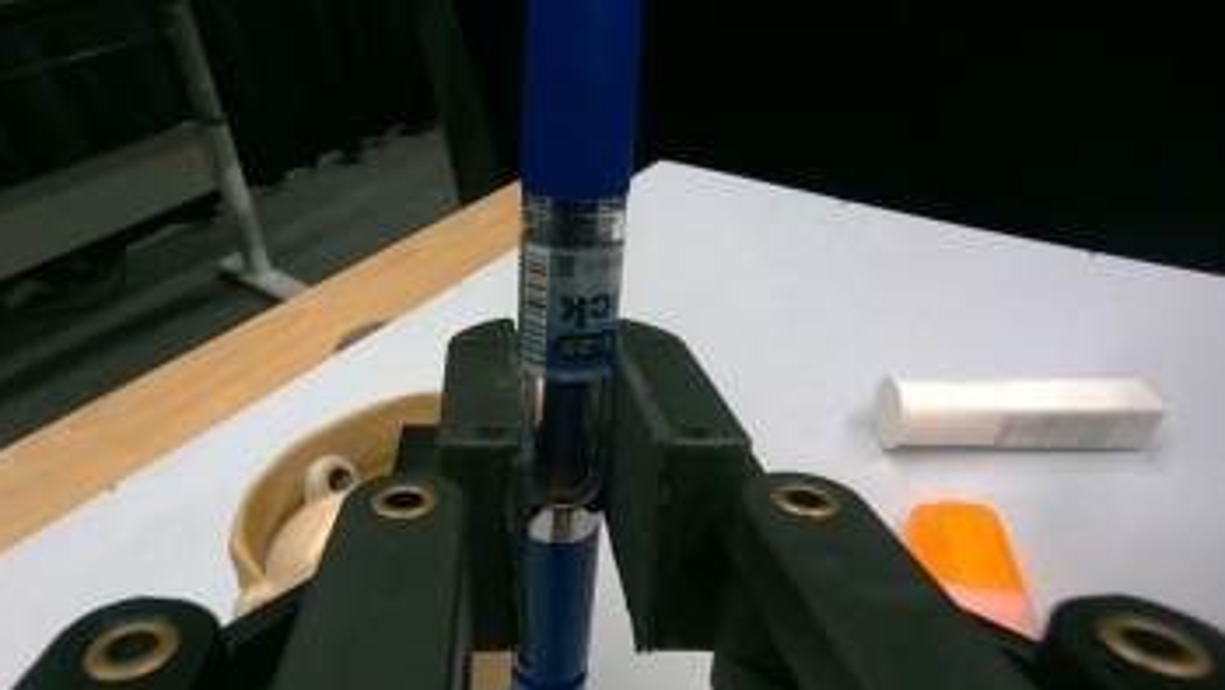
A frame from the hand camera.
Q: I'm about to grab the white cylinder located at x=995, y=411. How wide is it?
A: 2.4 cm
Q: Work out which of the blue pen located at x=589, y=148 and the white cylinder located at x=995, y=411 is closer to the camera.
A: the blue pen
